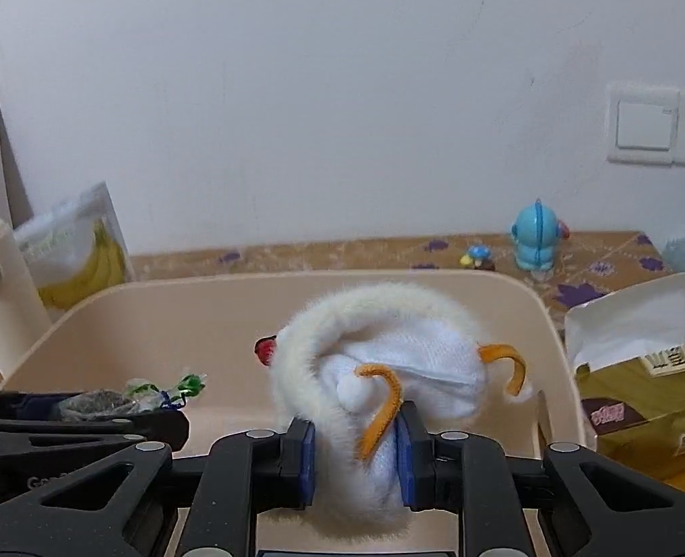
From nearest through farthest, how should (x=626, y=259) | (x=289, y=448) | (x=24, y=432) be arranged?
(x=289, y=448)
(x=24, y=432)
(x=626, y=259)

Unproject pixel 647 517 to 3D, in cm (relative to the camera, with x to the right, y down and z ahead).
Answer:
(4.5, 3.5, 5.8)

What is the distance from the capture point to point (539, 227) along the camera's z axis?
45.4 centimetres

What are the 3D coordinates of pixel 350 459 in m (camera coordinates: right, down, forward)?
(0.002, 0.044, 0.117)

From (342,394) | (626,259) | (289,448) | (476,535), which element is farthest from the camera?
(626,259)

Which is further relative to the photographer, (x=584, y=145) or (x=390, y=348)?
(x=584, y=145)

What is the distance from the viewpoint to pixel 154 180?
598 mm

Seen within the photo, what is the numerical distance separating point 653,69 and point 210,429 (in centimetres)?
55.7

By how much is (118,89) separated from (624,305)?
1.893 ft

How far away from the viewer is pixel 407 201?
1.853ft

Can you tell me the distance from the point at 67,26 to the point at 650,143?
27.75 inches

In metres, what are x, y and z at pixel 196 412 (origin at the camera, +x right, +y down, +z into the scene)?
(-0.111, 0.100, 0.360)

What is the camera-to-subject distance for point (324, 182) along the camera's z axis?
56.9 cm

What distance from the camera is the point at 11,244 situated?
327 mm

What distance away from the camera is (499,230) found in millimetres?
563

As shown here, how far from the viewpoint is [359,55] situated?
0.490m

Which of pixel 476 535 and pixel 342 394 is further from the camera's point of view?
pixel 342 394

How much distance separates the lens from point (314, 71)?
504 millimetres

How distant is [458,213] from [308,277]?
315 millimetres

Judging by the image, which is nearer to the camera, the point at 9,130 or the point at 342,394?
the point at 342,394

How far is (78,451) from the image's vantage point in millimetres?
133

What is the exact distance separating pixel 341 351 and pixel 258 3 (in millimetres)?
470

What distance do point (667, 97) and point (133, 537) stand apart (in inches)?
23.26
